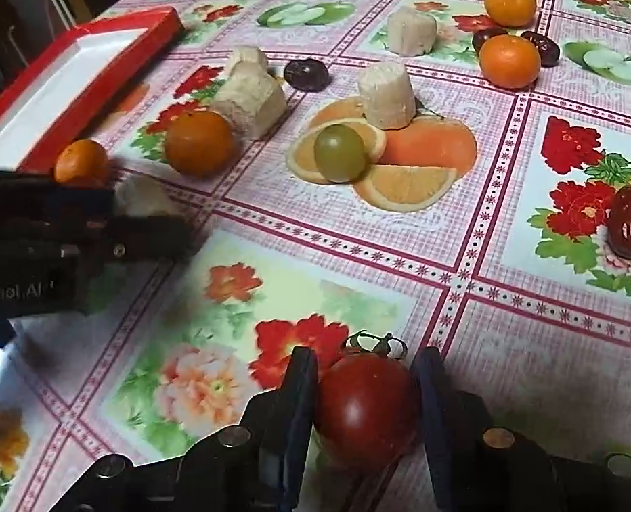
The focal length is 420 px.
Subtracting the depth of the spot at pixel x=317, y=185 from that of the spot at pixel x=227, y=9 gives 16 cm.
The distance between the lens and the spot at pixel x=501, y=289 is 14 cm.
The vector from the spot at pixel x=227, y=9 to the spot at pixel x=582, y=283 has a length of 38 cm.
From the look of it, the spot at pixel x=457, y=78 is 21 cm from the camera.
The spot at pixel x=317, y=185 and the spot at pixel x=457, y=78 are 10 cm apart.
Seen from the camera, the spot at pixel x=582, y=283 lies at a depth of 13 cm.
From the viewpoint of this photo, the spot at pixel x=382, y=394 is 10 cm away.
